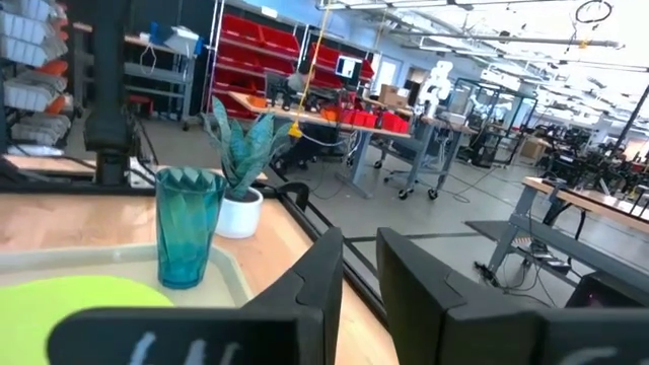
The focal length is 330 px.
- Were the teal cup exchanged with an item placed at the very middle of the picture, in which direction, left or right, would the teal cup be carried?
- right
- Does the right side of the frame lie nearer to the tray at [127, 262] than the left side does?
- no
